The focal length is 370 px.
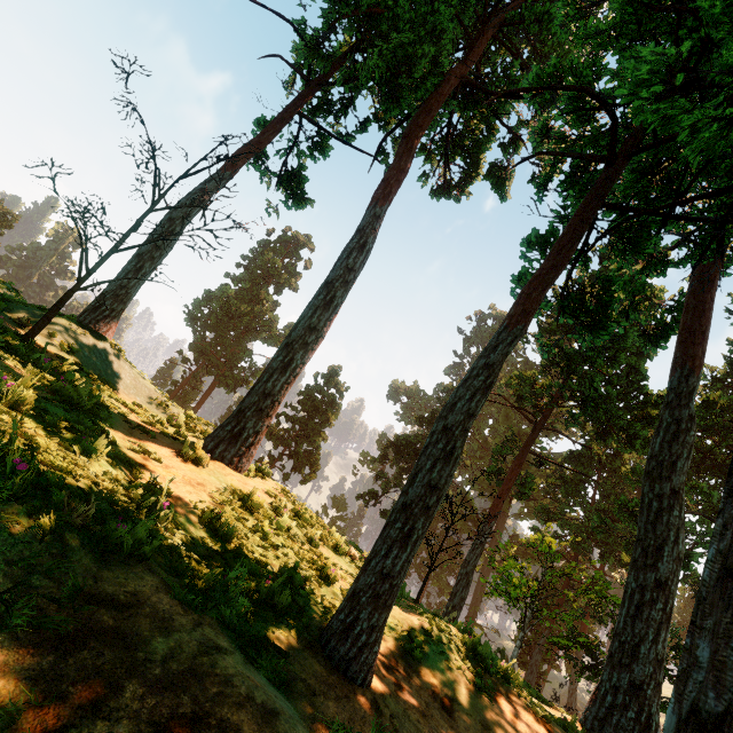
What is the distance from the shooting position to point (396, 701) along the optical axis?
516 cm

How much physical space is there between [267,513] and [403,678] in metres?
4.18

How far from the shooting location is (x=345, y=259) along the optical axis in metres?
12.5

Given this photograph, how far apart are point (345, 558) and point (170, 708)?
9.47 metres

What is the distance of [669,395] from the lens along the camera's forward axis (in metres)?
11.9

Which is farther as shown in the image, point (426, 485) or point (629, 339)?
point (629, 339)

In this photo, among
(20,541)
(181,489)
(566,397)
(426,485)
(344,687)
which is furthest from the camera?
(566,397)

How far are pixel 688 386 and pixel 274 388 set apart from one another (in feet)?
43.1

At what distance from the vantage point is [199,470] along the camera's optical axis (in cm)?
855

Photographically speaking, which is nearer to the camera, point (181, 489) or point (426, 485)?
point (426, 485)

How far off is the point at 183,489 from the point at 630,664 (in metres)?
11.5

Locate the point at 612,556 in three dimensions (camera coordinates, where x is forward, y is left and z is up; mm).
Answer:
(32375, -21701, -16744)

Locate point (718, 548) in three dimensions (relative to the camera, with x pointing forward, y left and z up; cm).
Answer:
(90, -87, -45)

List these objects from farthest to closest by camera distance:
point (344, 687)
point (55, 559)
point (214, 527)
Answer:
1. point (214, 527)
2. point (344, 687)
3. point (55, 559)

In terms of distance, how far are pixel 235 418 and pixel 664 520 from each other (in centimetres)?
1234

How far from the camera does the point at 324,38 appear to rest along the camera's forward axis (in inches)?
586

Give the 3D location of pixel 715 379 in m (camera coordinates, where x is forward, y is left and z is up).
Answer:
(27.98, -26.63, -1.01)

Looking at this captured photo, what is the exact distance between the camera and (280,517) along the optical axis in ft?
30.5

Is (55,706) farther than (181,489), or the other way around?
(181,489)

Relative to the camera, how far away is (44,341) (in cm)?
956

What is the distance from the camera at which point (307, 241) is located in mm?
58719

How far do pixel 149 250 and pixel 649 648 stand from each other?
1855cm

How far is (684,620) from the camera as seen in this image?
5369 centimetres
